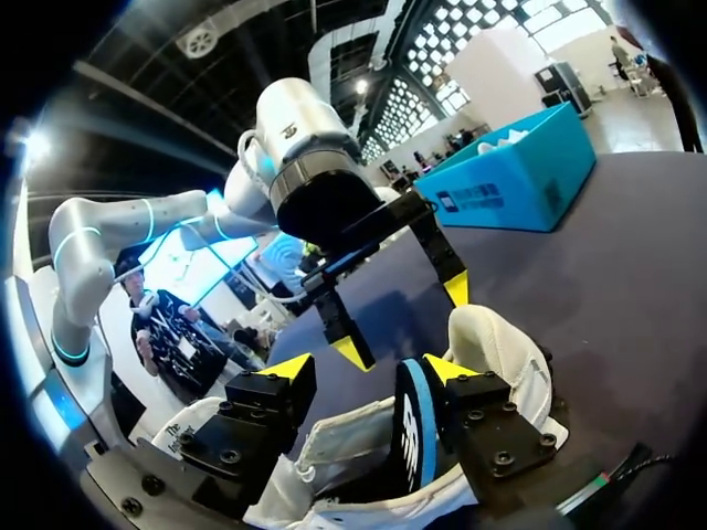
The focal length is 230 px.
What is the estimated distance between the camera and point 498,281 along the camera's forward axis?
0.28 metres

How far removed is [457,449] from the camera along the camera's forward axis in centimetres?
5.3

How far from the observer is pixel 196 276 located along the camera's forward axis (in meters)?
1.45

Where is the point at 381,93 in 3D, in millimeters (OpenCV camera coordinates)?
(432, -6156, 6299)

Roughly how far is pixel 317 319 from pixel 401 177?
719.6cm

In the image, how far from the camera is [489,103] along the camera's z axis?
12.653 ft

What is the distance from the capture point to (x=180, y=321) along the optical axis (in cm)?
107.3

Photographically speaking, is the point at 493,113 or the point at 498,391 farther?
the point at 493,113

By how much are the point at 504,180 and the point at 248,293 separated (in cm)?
456.3

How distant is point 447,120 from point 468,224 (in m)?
7.55

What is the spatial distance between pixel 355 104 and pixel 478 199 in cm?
830.8

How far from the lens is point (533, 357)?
0.08m

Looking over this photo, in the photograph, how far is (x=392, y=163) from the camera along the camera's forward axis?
706.9 cm

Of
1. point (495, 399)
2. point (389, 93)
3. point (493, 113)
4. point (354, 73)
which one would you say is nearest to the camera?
point (495, 399)

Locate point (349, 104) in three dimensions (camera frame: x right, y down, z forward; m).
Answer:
(-0.660, -5.663, 6.381)

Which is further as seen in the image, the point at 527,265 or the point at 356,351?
the point at 527,265

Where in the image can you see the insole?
(414, 434)

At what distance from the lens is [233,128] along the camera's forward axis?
4.46m
